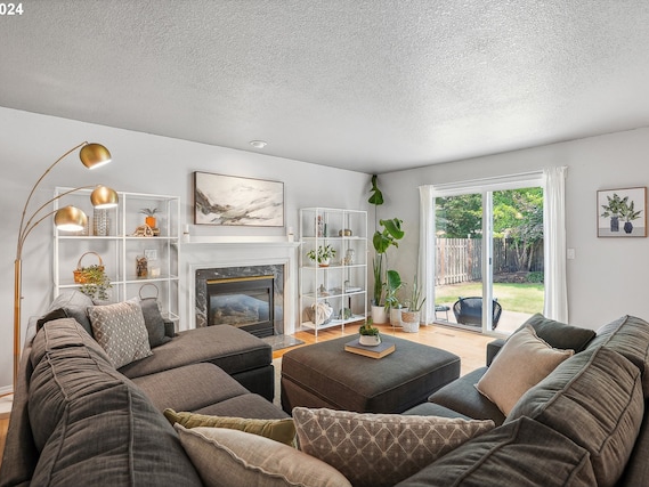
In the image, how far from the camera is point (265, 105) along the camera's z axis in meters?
2.90

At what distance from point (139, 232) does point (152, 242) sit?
26cm

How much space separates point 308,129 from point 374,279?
125 inches

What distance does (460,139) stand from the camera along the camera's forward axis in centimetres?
383

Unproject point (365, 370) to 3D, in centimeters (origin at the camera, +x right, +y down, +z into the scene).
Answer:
(27, 81, 220)

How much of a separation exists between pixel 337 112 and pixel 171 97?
1.34 m

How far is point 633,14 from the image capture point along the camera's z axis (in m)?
1.66

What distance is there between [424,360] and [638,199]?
9.75ft

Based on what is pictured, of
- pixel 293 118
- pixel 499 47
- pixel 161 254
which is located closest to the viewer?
pixel 499 47

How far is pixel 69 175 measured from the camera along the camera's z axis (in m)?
3.32

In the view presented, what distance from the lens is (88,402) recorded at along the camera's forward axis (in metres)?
0.84

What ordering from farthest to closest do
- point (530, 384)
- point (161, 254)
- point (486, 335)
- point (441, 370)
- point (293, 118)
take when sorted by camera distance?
point (486, 335) → point (161, 254) → point (293, 118) → point (441, 370) → point (530, 384)

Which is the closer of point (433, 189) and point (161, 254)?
point (161, 254)

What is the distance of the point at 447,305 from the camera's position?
5.27 meters

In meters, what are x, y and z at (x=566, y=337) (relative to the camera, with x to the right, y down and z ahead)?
(1.32, 0.51, 1.84)

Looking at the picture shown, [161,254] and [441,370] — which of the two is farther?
[161,254]

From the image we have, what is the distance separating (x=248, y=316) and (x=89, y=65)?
311 cm

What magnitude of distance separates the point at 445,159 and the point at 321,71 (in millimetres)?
3040

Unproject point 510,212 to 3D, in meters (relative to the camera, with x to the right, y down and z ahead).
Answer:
(2.48, -0.41, 4.51)

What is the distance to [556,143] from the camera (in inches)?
156

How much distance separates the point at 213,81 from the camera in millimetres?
2479

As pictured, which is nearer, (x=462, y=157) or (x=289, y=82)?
(x=289, y=82)

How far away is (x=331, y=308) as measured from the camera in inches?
203
